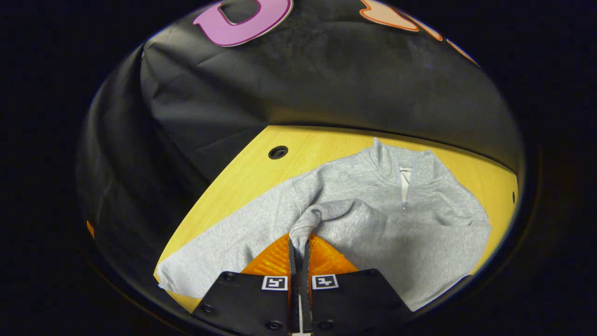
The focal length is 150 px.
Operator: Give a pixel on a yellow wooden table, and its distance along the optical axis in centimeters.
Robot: (242, 182), 33.3 cm
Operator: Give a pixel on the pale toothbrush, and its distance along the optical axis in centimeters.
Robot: not in view
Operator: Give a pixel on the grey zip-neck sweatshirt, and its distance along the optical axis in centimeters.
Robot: (373, 186), 23.3 cm
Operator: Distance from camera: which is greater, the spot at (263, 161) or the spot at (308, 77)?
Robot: the spot at (263, 161)
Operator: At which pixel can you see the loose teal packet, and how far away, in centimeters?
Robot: not in this picture
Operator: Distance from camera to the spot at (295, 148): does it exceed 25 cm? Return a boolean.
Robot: true
